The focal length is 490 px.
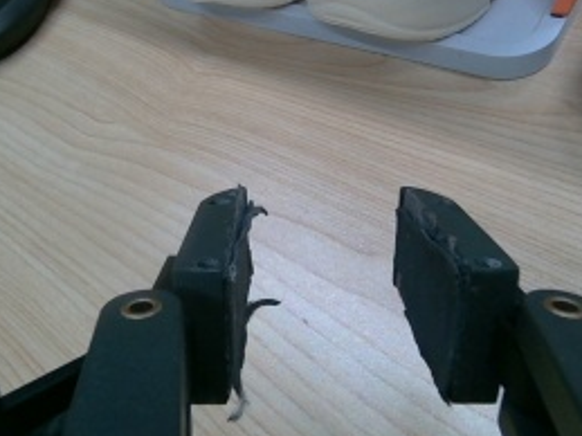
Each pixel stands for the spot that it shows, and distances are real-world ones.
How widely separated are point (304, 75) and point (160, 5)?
0.13m

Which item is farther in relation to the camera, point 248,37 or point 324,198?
point 248,37

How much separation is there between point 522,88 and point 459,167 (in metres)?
0.05

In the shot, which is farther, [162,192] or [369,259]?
[162,192]

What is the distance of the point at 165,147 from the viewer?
0.769 ft

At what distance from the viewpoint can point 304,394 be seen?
6.24 inches

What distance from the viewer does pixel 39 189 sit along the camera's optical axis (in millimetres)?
239

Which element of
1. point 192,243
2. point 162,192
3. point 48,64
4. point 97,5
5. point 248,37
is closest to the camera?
point 192,243

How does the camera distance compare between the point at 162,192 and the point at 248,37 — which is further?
the point at 248,37

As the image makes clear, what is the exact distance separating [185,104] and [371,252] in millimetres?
129

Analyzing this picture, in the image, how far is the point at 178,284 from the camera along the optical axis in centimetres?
7.4

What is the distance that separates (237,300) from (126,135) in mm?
191

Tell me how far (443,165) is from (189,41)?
0.17m

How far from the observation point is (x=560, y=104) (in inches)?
7.71

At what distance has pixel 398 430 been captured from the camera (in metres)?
0.15

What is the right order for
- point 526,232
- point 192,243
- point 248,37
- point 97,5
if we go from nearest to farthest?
point 192,243, point 526,232, point 248,37, point 97,5

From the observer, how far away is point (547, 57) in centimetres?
20.3

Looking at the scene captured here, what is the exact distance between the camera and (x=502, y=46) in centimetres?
20.3

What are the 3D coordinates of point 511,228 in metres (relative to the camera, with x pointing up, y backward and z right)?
(-0.003, -0.172, 0.077)

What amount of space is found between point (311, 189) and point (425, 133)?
53mm

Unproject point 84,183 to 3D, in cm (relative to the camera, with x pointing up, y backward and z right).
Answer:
(1.7, -23.4, -10.0)

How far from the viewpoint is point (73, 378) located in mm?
67

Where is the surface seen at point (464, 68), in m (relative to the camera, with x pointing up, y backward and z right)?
(0.066, -0.213, 0.076)
